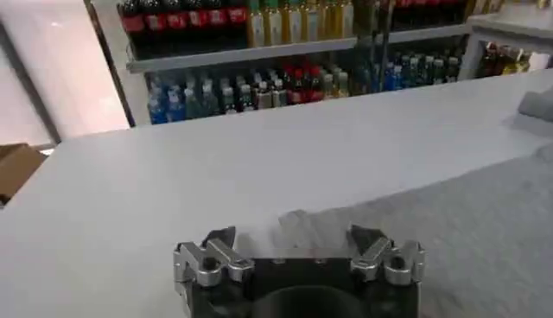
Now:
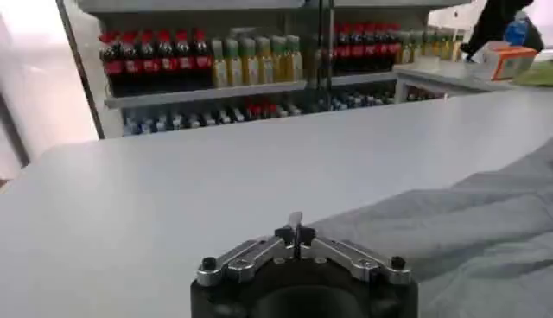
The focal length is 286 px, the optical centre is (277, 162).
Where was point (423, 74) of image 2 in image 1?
[515, 28]
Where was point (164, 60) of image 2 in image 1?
[192, 14]
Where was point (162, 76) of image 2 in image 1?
[189, 34]
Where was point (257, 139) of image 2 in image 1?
[344, 133]
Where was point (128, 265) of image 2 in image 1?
out of view
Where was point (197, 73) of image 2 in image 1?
[230, 29]
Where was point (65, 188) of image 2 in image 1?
[84, 222]
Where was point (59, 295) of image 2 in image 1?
out of view
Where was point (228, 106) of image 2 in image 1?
[264, 68]
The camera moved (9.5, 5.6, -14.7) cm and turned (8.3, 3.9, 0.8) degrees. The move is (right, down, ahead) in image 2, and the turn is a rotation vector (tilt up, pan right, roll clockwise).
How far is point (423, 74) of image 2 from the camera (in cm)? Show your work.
Match in image 1: (515, 28)
Lens distortion: small
Without the rotation = (515, 28) rotated by (-8.3, -3.9, -0.8) degrees = (471, 78)
Shift in x = 471 − 423 = 48 px
Pixels from centre = 471 − 277 = 194 px
Depth = (focal length × move right − pixels from centre × move ahead) ÷ shift = (286 × 9.5 − 194 × (-14.7)) ÷ 48 = (2717 − (-2851.8)) ÷ 48 = 5568.8 ÷ 48 = 116.0 cm
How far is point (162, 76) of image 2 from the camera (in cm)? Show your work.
Match in image 1: (189, 34)
Lens distortion: small
Without the rotation = (189, 34) rotated by (-8.3, -3.9, -0.8) degrees = (171, 80)
Shift in x = 171 − 162 = 9 px, too small to triangulate
Depth ≈ 121.2 cm
